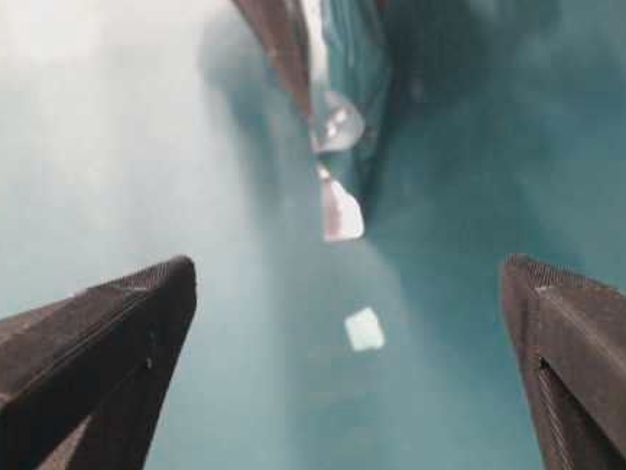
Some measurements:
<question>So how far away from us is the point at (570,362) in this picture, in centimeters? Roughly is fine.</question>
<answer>11 centimeters</answer>
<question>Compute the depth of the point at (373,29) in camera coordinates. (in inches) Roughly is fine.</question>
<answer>10 inches</answer>
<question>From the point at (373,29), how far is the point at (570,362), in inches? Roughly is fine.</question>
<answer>6 inches</answer>
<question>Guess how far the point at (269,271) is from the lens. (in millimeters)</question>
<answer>377 millimeters</answer>
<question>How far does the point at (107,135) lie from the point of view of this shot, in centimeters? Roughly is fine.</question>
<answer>42 centimeters</answer>
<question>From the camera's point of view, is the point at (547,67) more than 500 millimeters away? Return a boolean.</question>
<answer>false</answer>
